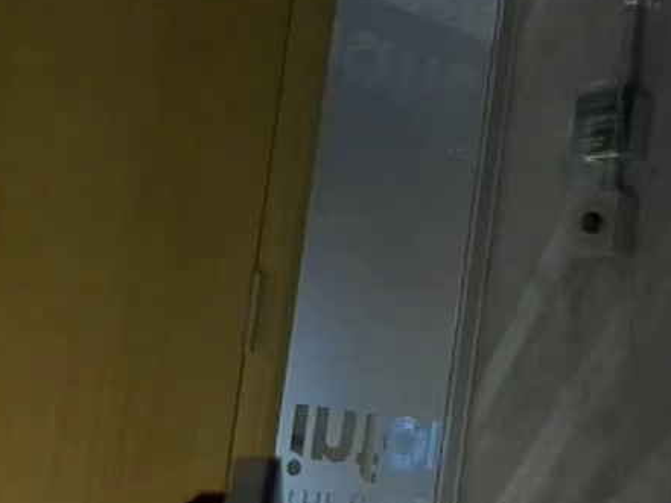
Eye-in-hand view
how far away is the point at x=598, y=414 from the camera in this shot
(Unit: meters) Use a full sentence.
The z-distance from the camera to the point at x=598, y=414 is 1.38 meters.

distance camera the point at x=470, y=131
(Unit: meters) Use a full sentence.
From where the picture was taken, the point at x=470, y=131 is about 1.65 meters away.

Tell me how far into the scene the point at x=145, y=404 sits, measured from the camera. (Unit: meters) Use a full sentence.
The range from the camera to the point at x=145, y=404 is 1.23 meters.

Estimate the distance from the camera to the point at x=551, y=315. (Unit: meters) Use a full sentence.
The distance between the lens and the point at x=551, y=315 is 1.48 meters.

I'm trying to figure out if the point at x=661, y=310 or the point at x=464, y=452 is closer to the camera. Which? Use a full sentence.
Of the point at x=661, y=310 and the point at x=464, y=452, the one in front from the camera's view is the point at x=661, y=310.

the depth at the point at x=589, y=414 (meters)? Tell me briefly.
The point at x=589, y=414 sits 1.39 meters from the camera.

How much distance lies between the point at x=464, y=452 and the point at x=589, y=414, point to point (meters)? Use a full sentence.
The point at x=464, y=452 and the point at x=589, y=414 sit about 0.25 meters from each other.

Give the 3D distance separating the point at x=470, y=131 and the point at x=661, y=310. (Unit: meters) Use a full sentence.
A straight line from the point at x=470, y=131 to the point at x=661, y=310 would be 0.46 meters long.

